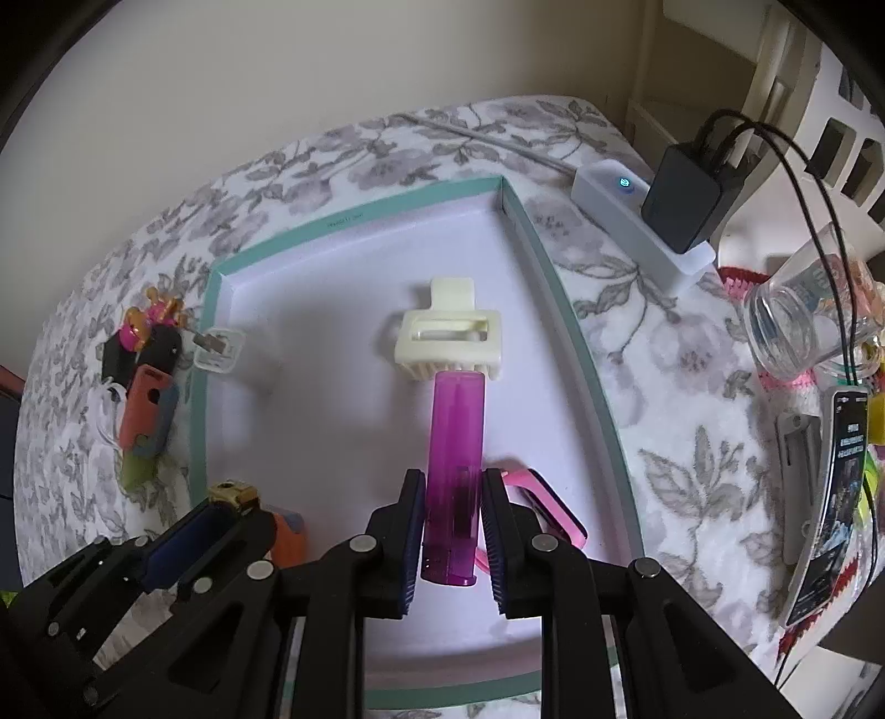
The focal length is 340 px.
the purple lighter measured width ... 19 mm
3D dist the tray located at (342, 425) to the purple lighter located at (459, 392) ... 90 mm
